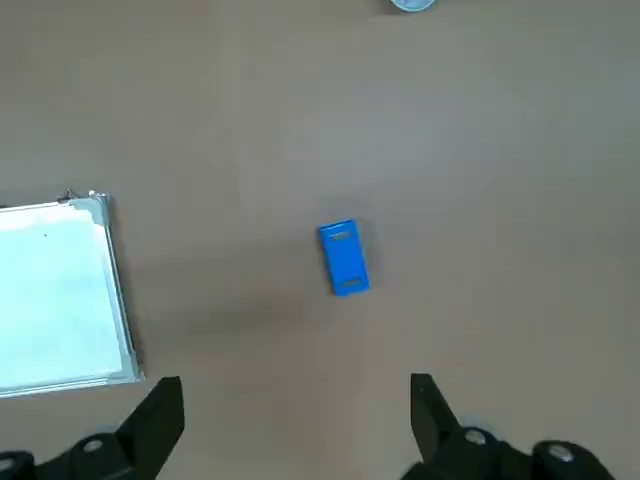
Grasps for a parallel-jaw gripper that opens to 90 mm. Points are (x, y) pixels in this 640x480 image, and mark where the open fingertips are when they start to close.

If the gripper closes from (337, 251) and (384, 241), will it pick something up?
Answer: No

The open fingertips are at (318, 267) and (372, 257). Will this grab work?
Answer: Yes

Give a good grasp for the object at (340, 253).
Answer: [[321, 262], [367, 250]]

